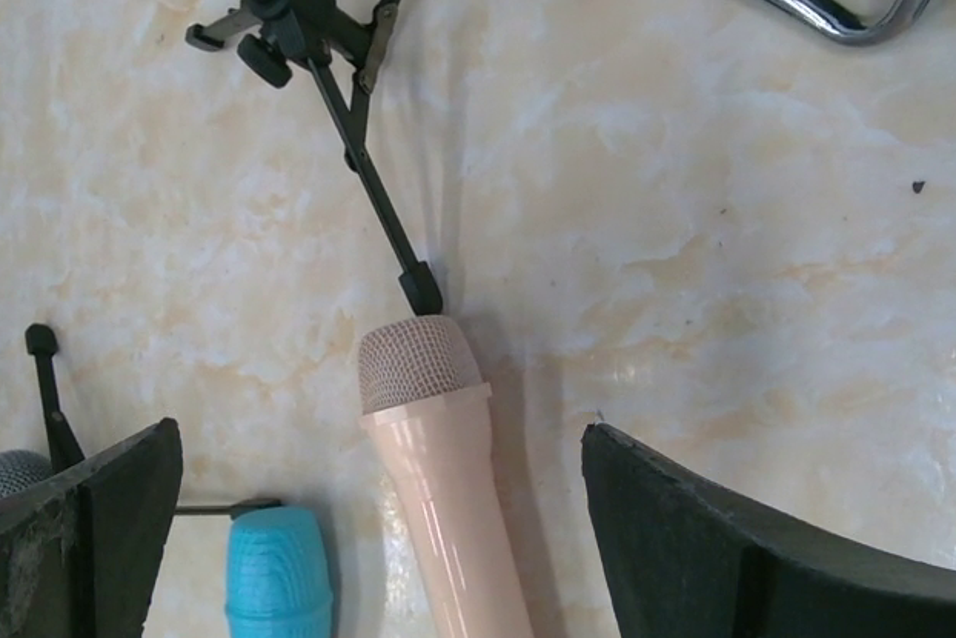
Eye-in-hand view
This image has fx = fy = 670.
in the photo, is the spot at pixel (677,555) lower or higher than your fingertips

lower

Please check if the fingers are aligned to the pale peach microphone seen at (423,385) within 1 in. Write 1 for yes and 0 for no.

0

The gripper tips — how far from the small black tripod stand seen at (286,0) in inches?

6.2

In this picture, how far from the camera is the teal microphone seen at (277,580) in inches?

10.5

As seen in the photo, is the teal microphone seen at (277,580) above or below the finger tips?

below

